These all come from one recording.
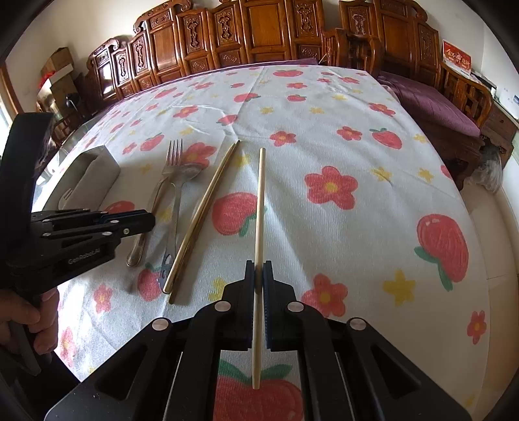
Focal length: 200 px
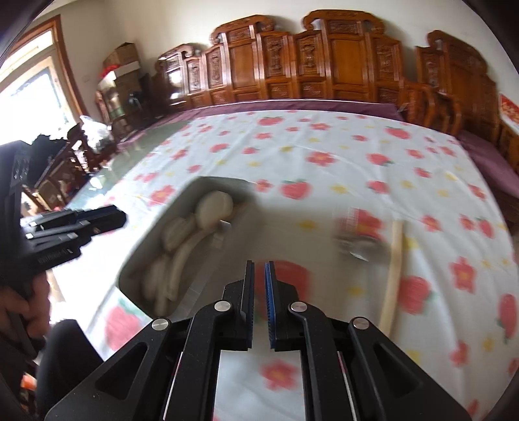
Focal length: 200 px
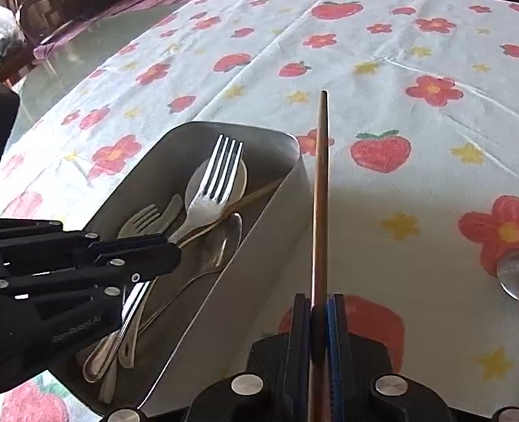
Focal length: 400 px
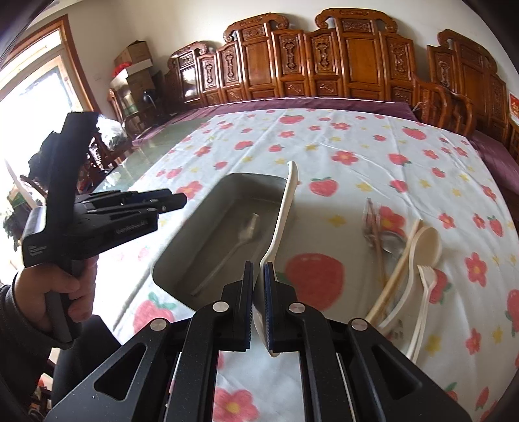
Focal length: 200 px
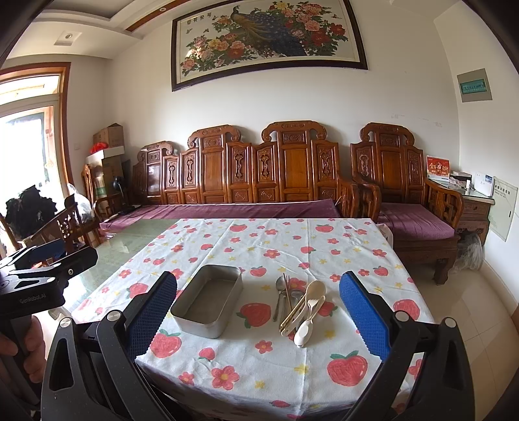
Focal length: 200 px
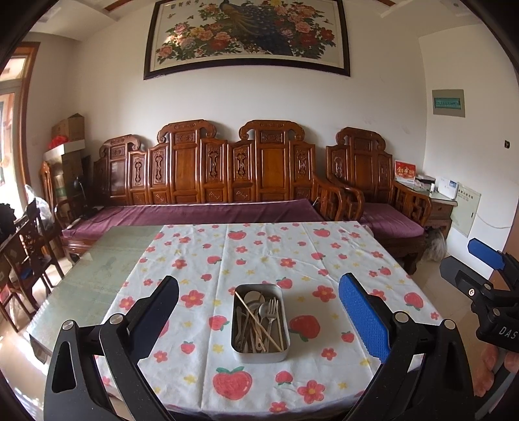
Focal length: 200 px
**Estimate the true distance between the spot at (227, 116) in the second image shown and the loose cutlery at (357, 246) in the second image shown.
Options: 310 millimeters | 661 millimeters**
661 millimeters

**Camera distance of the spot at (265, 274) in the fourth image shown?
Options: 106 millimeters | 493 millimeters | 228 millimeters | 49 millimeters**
106 millimeters

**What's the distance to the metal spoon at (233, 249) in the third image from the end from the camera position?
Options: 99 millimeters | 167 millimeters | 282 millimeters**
282 millimeters

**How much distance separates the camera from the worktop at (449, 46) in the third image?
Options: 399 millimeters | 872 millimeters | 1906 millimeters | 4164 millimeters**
399 millimeters

